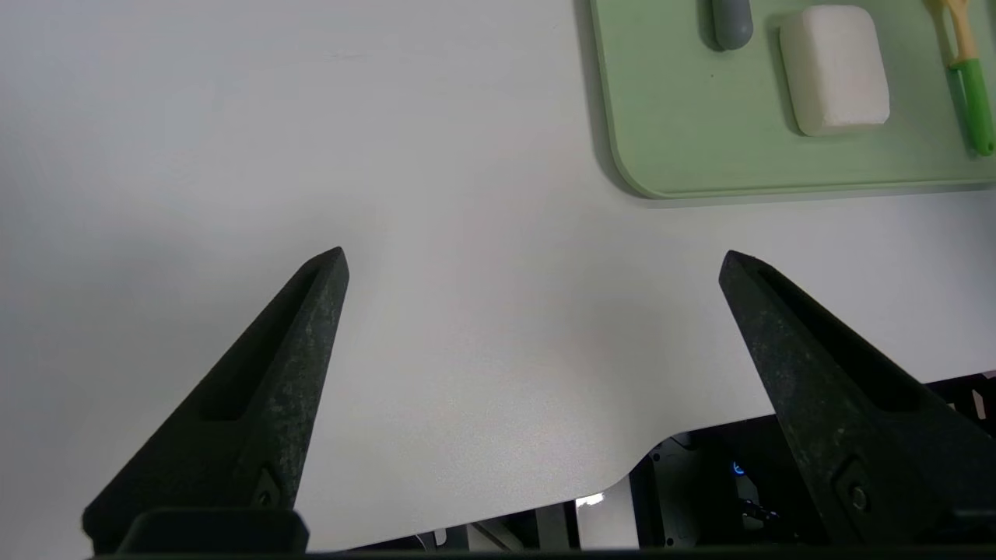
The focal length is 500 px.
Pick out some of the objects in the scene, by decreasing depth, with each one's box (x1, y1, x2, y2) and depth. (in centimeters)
white block: [780, 5, 889, 136], 33.0 cm
green tray: [592, 0, 996, 198], 32.7 cm

